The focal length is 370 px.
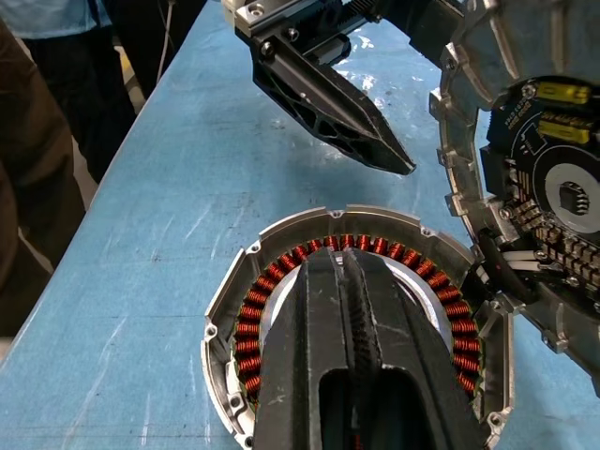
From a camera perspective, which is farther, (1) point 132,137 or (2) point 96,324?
(1) point 132,137

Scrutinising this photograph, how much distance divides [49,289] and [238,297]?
0.375 ft

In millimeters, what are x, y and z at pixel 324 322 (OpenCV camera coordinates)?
(5, 17, 67)

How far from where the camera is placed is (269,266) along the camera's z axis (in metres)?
0.131

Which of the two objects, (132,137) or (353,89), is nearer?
(353,89)

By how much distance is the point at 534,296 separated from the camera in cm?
10.1

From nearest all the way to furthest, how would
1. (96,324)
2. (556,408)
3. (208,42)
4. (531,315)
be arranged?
(531,315) → (556,408) → (96,324) → (208,42)

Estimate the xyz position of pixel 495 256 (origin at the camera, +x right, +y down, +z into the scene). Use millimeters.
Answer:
(59, 9, 110)

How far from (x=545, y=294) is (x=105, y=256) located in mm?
190

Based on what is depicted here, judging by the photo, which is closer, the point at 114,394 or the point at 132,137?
the point at 114,394

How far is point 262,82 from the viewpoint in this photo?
0.159 metres

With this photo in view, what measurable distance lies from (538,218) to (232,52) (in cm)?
32.1

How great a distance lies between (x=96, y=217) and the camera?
21.0 cm

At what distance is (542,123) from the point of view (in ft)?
0.272

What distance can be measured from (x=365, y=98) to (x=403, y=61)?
0.665 feet

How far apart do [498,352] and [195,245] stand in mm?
142

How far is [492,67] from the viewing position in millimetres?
87

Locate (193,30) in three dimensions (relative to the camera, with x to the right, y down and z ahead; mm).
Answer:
(-112, -209, 386)

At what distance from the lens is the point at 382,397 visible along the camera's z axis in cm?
6.1

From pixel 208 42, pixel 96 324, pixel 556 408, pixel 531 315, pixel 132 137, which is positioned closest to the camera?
pixel 531 315

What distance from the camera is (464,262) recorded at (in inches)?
4.80

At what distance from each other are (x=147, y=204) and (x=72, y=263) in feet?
0.164

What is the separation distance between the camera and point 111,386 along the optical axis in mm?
147
